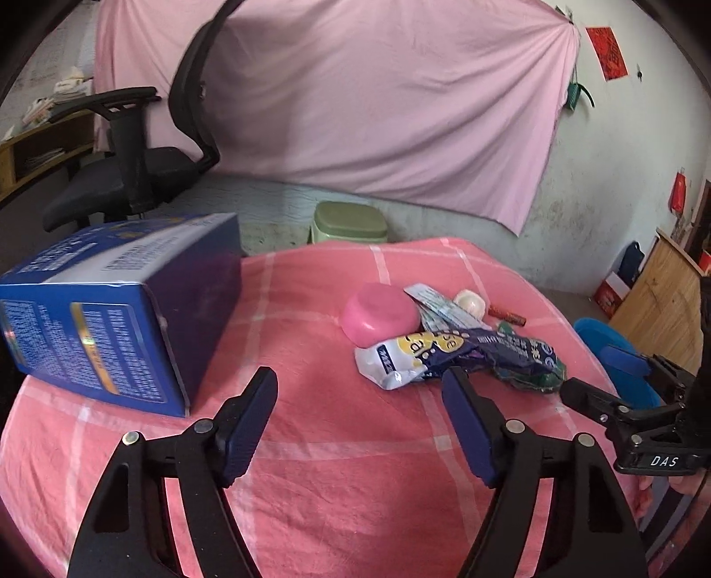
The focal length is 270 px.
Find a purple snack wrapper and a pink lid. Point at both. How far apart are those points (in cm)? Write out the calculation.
Purple snack wrapper: pixel (449, 356), depth ≈ 14.4 cm
Pink lid: pixel (378, 318), depth ≈ 17.6 cm
Offset in the image plane ≈ 4.2 cm
Depth offset = 17.6 - 14.4 = 3.2 cm
Total distance = √(offset in the image plane² + depth offset²) = √(4.2² + 3.2²) = 5.3 cm
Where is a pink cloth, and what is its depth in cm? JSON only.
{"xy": [311, 454], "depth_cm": 11.2}
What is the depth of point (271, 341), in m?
0.163
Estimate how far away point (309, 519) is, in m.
0.088
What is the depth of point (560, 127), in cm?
77.6
